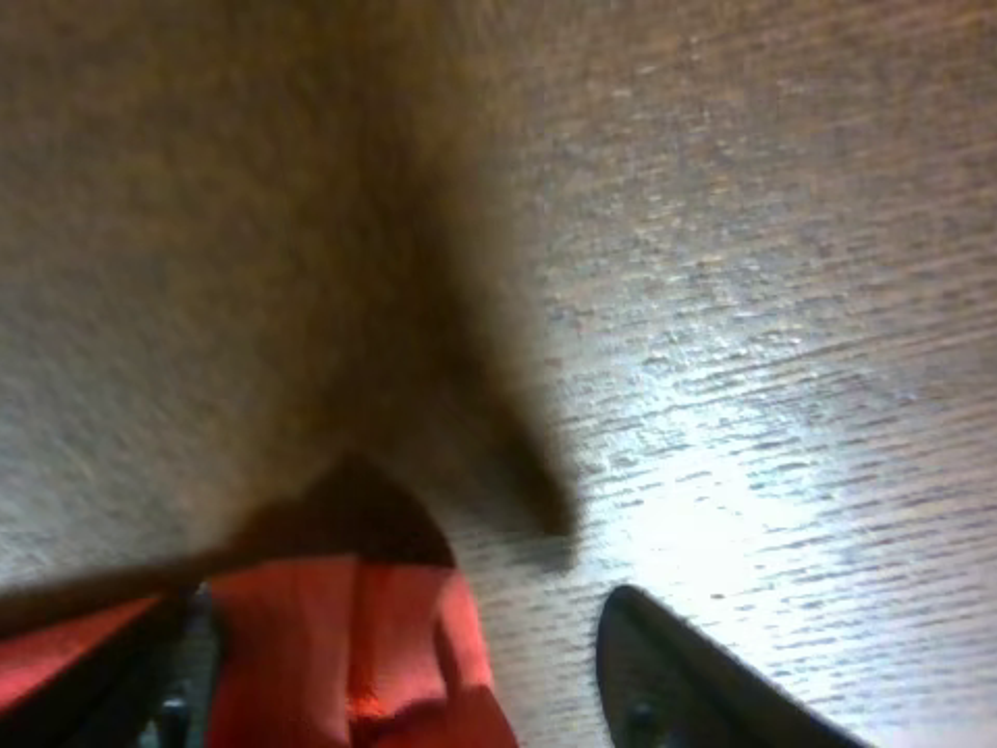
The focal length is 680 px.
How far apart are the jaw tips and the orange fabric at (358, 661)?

0.8 cm

